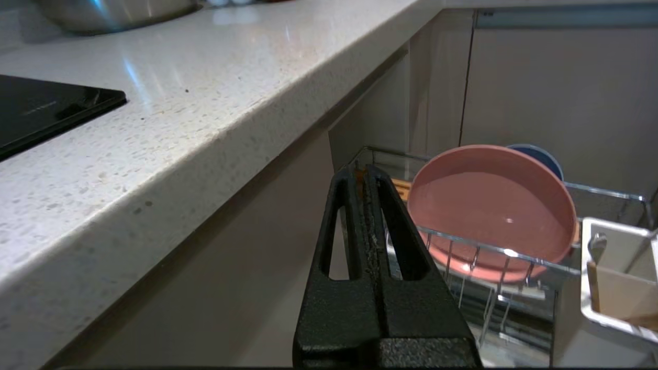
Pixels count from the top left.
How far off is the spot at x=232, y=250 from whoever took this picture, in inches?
About 9.7 inches.
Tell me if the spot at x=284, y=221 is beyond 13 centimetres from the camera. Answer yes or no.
yes
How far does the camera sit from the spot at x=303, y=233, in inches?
The spot at x=303, y=233 sits about 12.9 inches away.
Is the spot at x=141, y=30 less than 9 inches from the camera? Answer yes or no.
no
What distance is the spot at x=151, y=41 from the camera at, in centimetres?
I'd estimate 42.5 centimetres.
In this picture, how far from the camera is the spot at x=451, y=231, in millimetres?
The camera is 493 millimetres from the spot at x=451, y=231.
